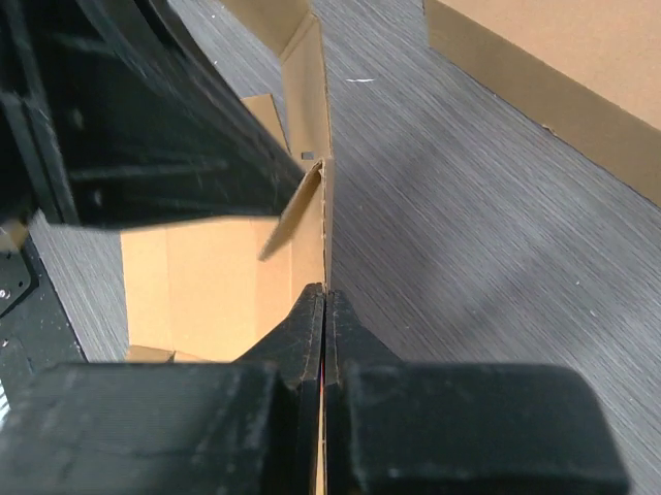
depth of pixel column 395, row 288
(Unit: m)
roughly 0.311 metres
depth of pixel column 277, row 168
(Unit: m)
roughly 0.146 metres
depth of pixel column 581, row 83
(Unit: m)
roughly 0.233 metres
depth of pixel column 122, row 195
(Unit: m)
roughly 0.133 metres
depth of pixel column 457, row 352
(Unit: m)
roughly 0.289 metres
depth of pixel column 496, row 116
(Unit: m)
roughly 0.308 metres
